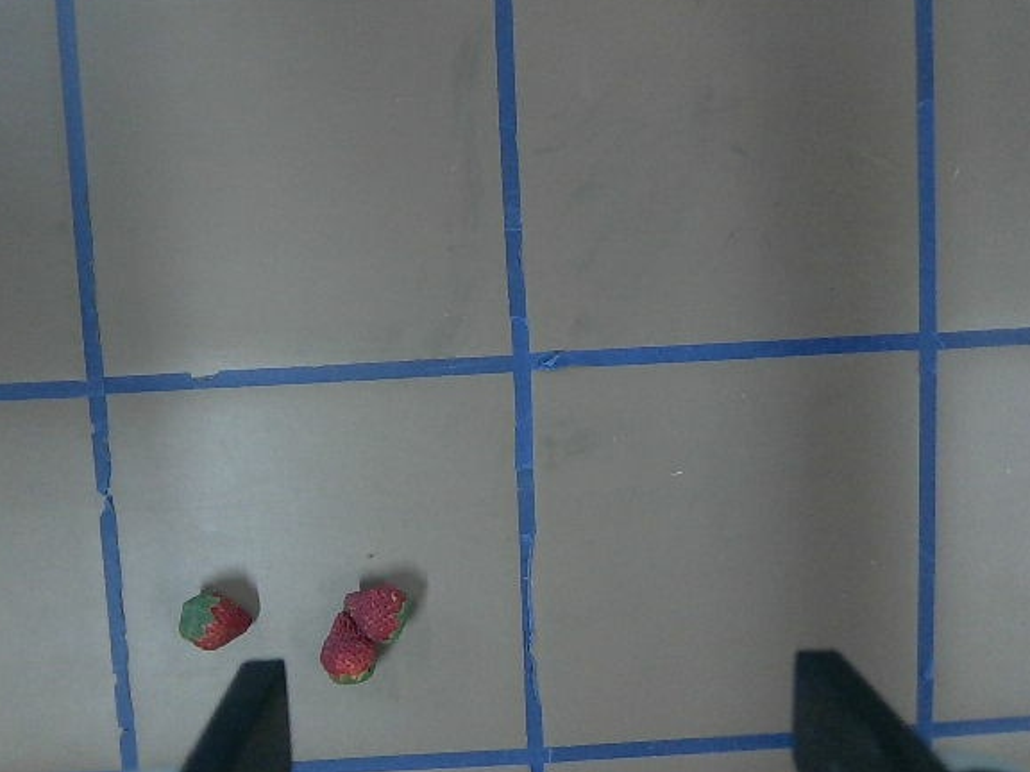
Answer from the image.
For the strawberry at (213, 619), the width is 32 millimetres.
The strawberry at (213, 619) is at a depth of 462 millimetres.
